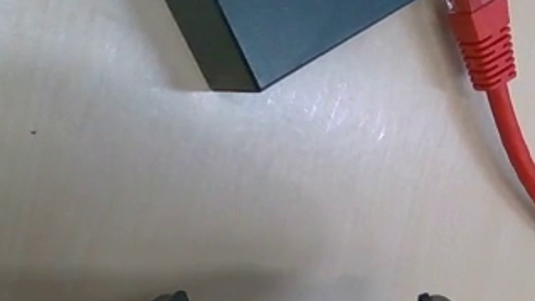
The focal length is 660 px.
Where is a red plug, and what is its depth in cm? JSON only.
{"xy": [480, 21], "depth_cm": 16.5}
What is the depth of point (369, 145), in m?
0.173
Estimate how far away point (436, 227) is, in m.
0.191
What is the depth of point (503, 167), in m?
0.200
